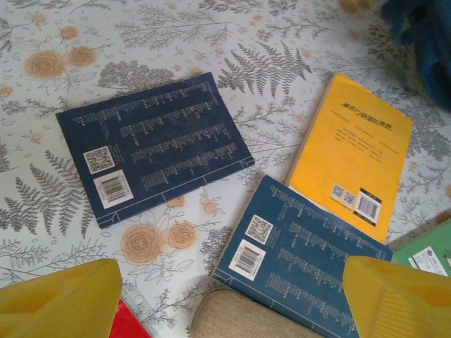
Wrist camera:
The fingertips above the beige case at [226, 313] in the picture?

yes

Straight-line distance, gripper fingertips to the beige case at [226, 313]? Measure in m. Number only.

0.178

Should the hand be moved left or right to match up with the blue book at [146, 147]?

left

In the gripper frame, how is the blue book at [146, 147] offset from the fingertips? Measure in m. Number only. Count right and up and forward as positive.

(-0.093, -0.038, 0.213)

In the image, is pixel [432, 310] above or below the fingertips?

below

